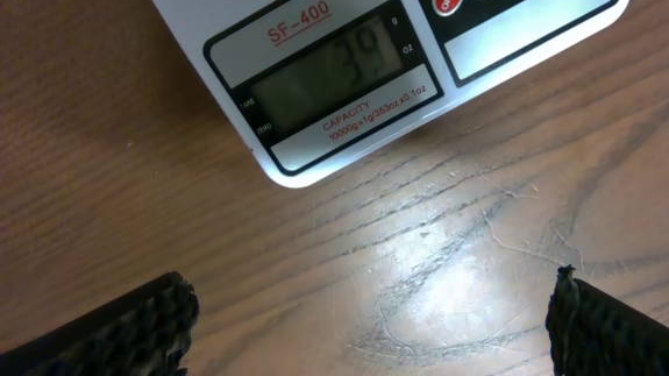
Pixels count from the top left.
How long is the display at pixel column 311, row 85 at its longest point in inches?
about 2 in
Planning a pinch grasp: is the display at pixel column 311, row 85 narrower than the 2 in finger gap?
yes
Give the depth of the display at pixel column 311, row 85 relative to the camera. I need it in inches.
about 5 in
